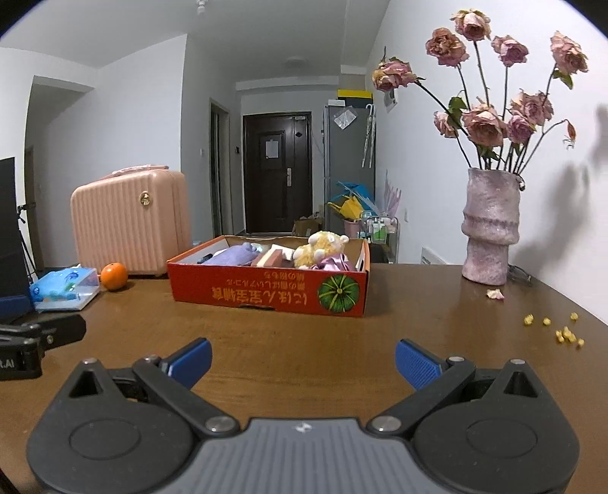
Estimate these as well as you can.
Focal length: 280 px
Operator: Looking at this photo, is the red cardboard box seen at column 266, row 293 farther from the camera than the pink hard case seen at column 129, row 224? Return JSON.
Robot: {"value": false}
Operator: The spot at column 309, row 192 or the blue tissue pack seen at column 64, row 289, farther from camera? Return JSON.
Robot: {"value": "spot at column 309, row 192"}
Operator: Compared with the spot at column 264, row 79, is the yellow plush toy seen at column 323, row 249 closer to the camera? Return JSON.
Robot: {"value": true}
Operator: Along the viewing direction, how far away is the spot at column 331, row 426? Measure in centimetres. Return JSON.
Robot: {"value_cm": 5.5}
